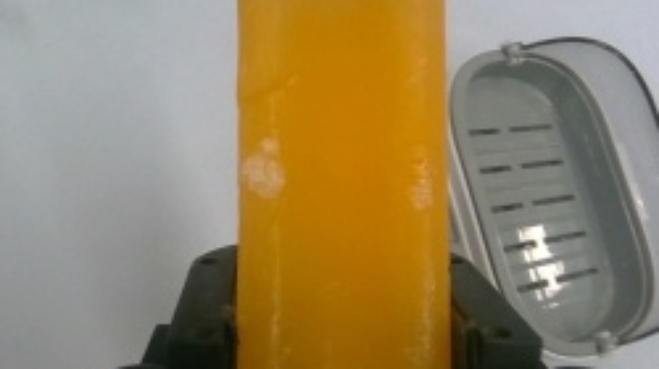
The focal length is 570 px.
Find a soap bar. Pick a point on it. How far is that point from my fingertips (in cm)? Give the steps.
Where the fingertips would meet: at (323, 304), depth ~ 11.2 cm
Soap bar: at (343, 254), depth ~ 8.2 cm
Ahead = object depth - fingertip depth = 8.2 - 11.2 = -3.0 cm
Right of the fingertips ~ 0.0 cm
Down from the fingertips ~ -0.9 cm
Straight-line distance = sqrt(ahead**2 + right**2 + down**2) = sqrt((-3.0)**2 + 0.0**2 + (-0.9)**2) = 3.1 cm
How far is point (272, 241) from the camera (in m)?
0.082
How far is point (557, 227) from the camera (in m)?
0.240
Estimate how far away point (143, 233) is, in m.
0.248
